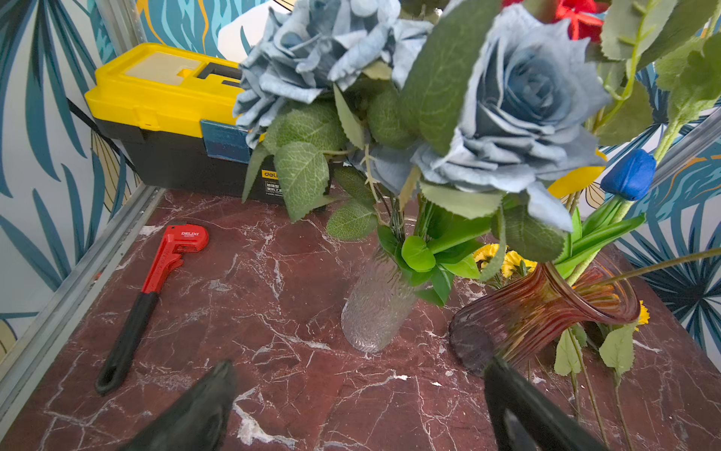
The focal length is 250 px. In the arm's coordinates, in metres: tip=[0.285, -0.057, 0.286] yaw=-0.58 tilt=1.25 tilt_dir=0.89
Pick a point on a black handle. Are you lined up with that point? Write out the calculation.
Black handle: at (129, 338)
Where the gripper would land if it went straight down: (292, 446)
Offset right in the image ≈ -0.210 m
Offset up in the image ≈ 0.088 m
Image right, in the arm's axes = (cos(yaw), sin(yaw)) = (cos(-0.58), sin(-0.58)) = (0.836, -0.548)
Image up, in the arm's axes = (-sin(yaw), cos(yaw)) = (0.548, 0.836)
Move = offset right × image right + offset up × image up = -0.210 × (0.836, -0.548) + 0.088 × (0.548, 0.836) = (-0.127, 0.189) m
New position = tip + move = (0.285, -0.057) + (-0.127, 0.189) = (0.158, 0.132) m
Distance to move = √((-0.127)² + 0.189²) = 0.228 m
Lined up (within 0.02 m)? 0.228 ≥ 0.02, so no
